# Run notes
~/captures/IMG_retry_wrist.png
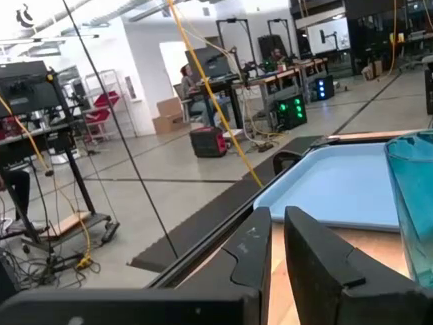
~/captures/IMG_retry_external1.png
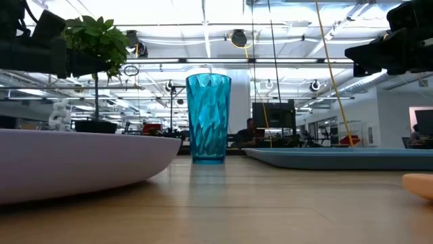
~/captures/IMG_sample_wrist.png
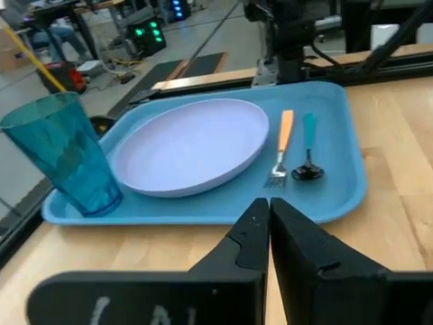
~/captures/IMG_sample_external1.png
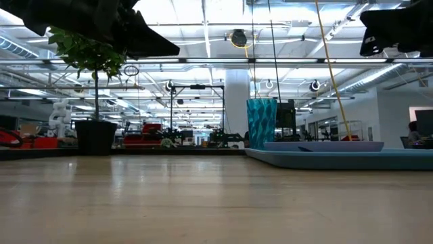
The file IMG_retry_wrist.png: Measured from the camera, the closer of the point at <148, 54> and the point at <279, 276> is the point at <279, 276>.
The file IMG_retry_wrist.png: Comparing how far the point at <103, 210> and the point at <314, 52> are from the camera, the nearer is the point at <103, 210>.
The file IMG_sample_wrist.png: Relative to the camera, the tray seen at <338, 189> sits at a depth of 0.34 meters.
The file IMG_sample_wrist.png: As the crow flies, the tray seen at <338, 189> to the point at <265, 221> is 0.29 meters.
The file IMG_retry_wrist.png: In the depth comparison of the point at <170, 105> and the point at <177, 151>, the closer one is the point at <177, 151>.
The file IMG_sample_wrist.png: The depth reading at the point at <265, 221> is 0.08 meters.
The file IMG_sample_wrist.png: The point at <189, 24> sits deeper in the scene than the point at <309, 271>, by 5.36 meters.
